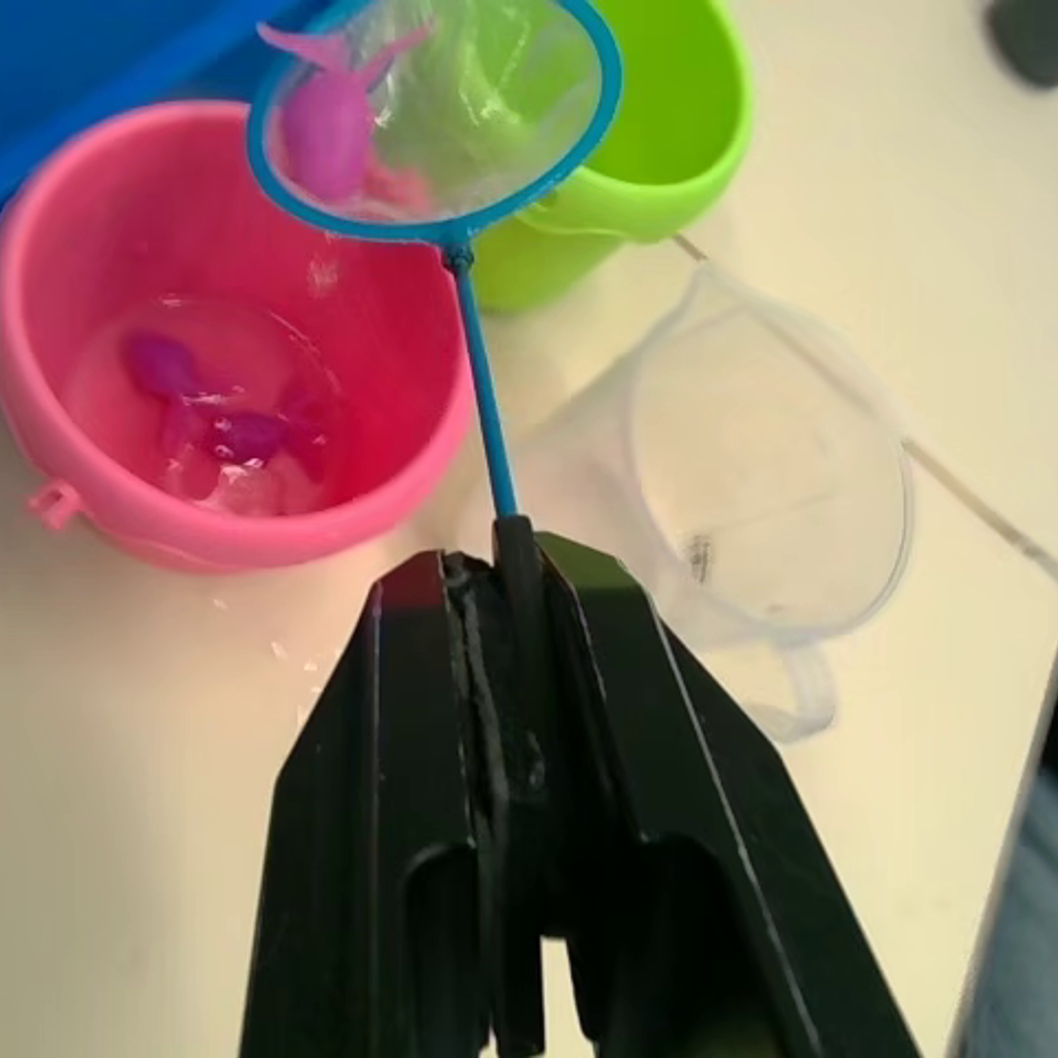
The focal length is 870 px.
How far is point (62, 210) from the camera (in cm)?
19.5
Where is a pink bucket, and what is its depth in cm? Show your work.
Position in the image: (84, 258)
Edge pixels: (165, 103), (281, 565)
Span in the image = √((281 - 165)² + (565 - 103)²) = 476 px
True span ≈ 10.9 cm
Distance = focal length × true span / span in the image = 870 × 10.9 / 476 = 19.9 cm
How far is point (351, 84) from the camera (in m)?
0.176
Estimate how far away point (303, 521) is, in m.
0.192
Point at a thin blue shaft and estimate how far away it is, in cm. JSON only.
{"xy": [457, 258], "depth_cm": 17.8}
